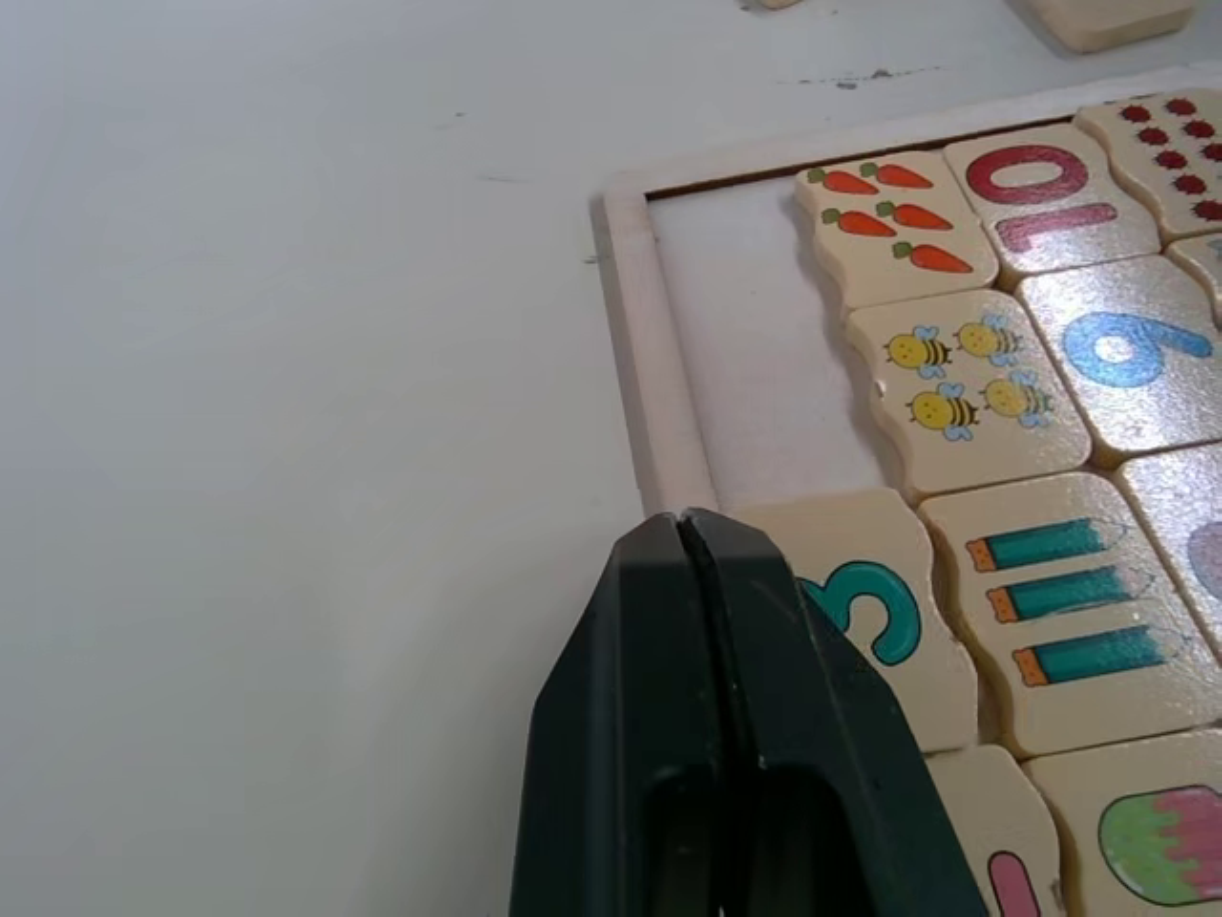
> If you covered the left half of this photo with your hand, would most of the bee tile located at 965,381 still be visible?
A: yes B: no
A
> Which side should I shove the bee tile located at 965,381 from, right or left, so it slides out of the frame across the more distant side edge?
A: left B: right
B
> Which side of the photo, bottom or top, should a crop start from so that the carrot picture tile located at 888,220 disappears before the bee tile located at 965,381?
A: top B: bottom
A
